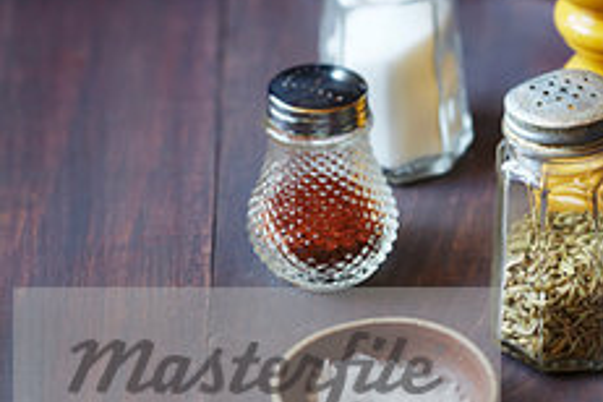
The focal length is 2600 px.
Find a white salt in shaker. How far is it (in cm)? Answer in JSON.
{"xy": [398, 32], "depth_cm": 83.6}
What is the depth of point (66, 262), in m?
0.802
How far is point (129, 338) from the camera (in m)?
0.766
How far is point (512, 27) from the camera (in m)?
0.929
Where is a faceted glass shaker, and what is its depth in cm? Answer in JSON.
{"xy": [567, 225], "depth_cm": 75.5}
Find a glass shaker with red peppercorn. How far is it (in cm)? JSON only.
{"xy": [319, 184], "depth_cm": 78.4}
